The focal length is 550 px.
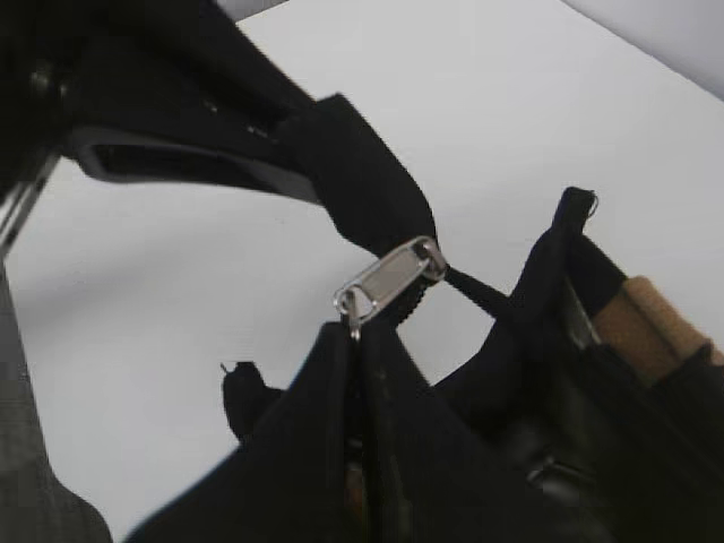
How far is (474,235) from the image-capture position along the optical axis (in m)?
0.420

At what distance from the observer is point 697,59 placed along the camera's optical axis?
48.0 cm

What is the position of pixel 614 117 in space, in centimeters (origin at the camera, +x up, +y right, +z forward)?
(11.1, 20.8, 46.4)

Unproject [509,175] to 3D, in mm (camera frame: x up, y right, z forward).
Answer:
(60, 117, 448)

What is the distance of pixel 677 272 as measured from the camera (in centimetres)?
37.3

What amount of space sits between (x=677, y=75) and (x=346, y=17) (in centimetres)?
34.1

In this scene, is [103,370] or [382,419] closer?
[382,419]

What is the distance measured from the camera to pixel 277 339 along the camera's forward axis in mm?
396

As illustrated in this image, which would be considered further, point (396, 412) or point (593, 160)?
point (593, 160)

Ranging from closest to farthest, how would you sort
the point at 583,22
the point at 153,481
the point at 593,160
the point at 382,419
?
the point at 382,419
the point at 153,481
the point at 593,160
the point at 583,22

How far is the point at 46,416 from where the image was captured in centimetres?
39.3

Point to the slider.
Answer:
[389,278]

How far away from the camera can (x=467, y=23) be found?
578 millimetres

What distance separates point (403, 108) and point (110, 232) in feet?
0.940

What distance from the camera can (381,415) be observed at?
83mm

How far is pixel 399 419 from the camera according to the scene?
0.266 feet

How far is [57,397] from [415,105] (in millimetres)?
379

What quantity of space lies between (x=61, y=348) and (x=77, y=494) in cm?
11.7
